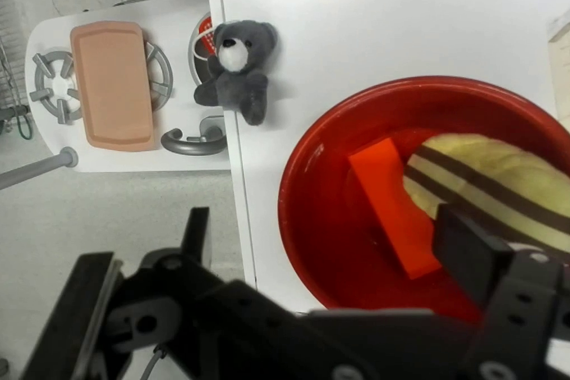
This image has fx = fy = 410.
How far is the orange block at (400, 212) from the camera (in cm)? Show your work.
Real size ≈ 8.9 cm
Edges: (368, 146), (429, 273)
Size in pixels = √((429 - 368)² + (273 - 146)²) = 141 px
Depth = focal length · real size / size in pixels = 410 · 8.9 / 141 = 25.9 cm
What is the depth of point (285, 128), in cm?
29.0
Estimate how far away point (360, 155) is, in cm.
25.5
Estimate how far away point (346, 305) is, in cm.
25.8
